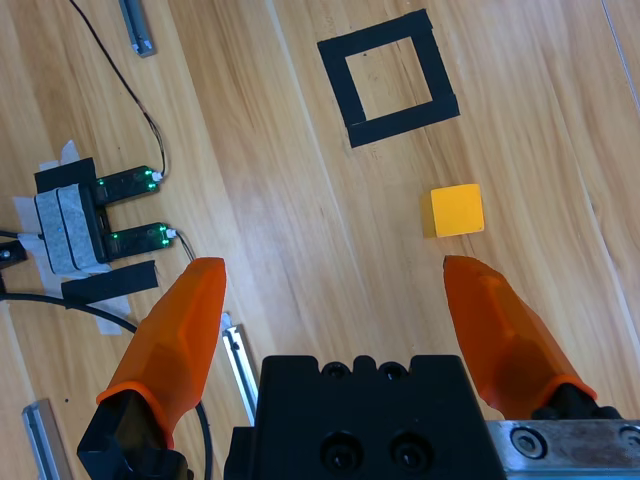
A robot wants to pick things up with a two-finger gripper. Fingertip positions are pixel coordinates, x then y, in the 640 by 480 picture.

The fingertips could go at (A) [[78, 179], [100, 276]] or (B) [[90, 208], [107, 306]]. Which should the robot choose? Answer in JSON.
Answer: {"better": "A", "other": "finger_hits_object"}

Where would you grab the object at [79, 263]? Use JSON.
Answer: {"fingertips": [[81, 178], [114, 271]]}

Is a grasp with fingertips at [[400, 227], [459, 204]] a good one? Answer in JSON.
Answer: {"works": false, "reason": "finger_hits_object"}

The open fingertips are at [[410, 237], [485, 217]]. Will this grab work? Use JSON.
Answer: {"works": true}

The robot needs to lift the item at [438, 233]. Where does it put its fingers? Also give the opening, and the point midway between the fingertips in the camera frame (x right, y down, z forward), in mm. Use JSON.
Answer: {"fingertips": [[430, 171], [463, 255]], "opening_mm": 79, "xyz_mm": [110, -30, 340]}

